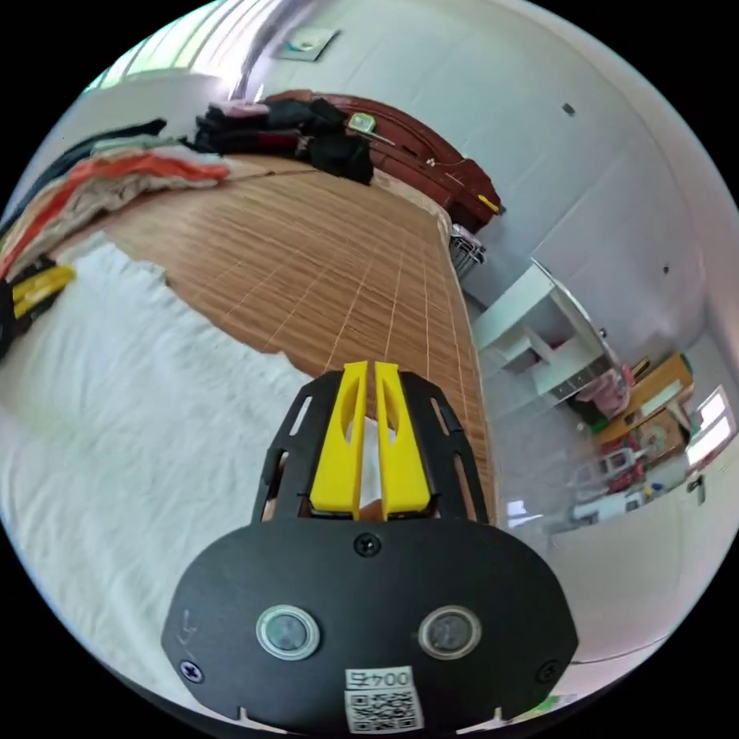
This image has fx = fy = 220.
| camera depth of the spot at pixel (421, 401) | 9 centimeters |
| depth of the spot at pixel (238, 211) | 36 centimeters |
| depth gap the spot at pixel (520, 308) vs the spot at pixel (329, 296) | 102 centimeters |
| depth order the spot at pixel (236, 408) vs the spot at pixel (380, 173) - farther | the spot at pixel (380, 173) |
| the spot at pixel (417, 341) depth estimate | 35 centimeters |
